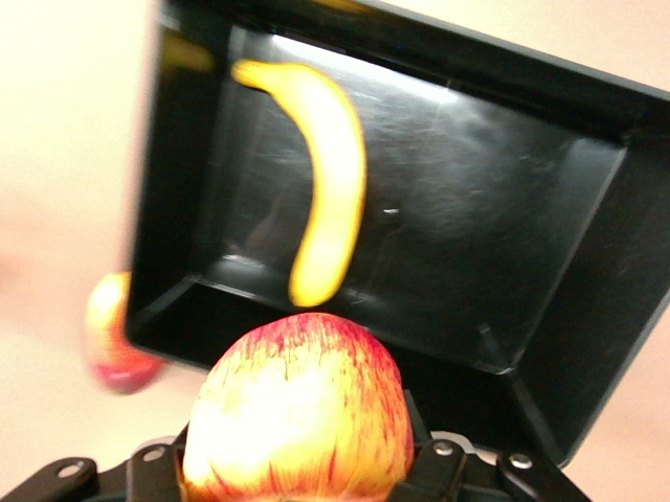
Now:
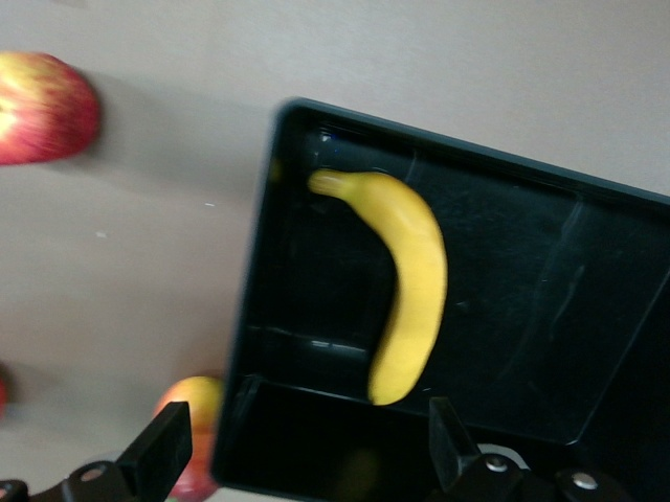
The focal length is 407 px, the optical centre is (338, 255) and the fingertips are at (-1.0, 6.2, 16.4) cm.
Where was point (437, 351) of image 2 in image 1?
[366, 260]
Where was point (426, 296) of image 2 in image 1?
[340, 188]
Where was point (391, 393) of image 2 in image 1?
[309, 292]
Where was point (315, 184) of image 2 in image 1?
[239, 73]
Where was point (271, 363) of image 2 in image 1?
[207, 264]
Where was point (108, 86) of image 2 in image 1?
out of view
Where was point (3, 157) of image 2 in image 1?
out of view
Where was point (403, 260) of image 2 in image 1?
[318, 152]
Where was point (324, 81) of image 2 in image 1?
out of view
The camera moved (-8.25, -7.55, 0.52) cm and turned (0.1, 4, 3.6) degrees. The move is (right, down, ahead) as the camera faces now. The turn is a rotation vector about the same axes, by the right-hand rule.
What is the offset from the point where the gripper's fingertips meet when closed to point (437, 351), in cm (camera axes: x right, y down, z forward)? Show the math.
Match in image 1: (366, 260)
Lens distortion: small
With the camera's turn undone = (366, 260) rotated by (-0.1, -4, -3.6) degrees = (338, 260)
Disparity in x = 338 − 437 = -99 px
Pixels from centre = 338 − 338 = 0 px
Depth = (focal length × move right − pixels from centre × move ahead) ÷ disparity = (407 × (-8.25) − 0 × 0.52) ÷ (-99) = (-3357.75 − 0) ÷ (-99) = -3357.75 ÷ (-99) = 33.9 cm
Right of the camera = (x − centre x) × depth ÷ focal length = (437 − 338) × 33.9 ÷ 407 = 8.2 cm
Down from the camera = (y − centre y) × depth ÷ focal length = (351 − 255) × 33.9 ÷ 407 = 8.0 cm
From the fingertips = (right, down, depth) − fingertips = (8.2, 8.0, 33.9) − (-1.0, 6.2, 16.4) = (9.2, 1.8, 17.5) cm
If I closed now, would that point be between the fingertips? no
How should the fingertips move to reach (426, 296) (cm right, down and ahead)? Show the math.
Match in image 1: (340, 188)
Lens distortion: small
With the camera's turn undone = (340, 188) rotated by (-0.1, -4, -3.6) degrees = (307, 189)
Disparity in x = 307 − 426 = -119 px
Pixels from centre = 307 − 338 = -31 px
Depth = (focal length × move right − pixels from centre × move ahead) ÷ disparity = (407 × (-8.25) − (-31) × 0.52) ÷ (-119) = (-3357.75 − (-16.12)) ÷ (-119) = -3341.63 ÷ (-119) = 28.1 cm
Right of the camera = (x − centre x) × depth ÷ focal length = (426 − 338) × 28.1 ÷ 407 = 6.1 cm
Down from the camera = (y − centre y) × depth ÷ focal length = (296 − 255) × 28.1 ÷ 407 = 2.8 cm
From the fingertips = (right, down, depth) − fingertips = (6.1, 2.8, 28.1) − (-1.0, 6.2, 16.4) = (7.1, -3.4, 11.7) cm
If I closed now, would that point be between the fingertips? no
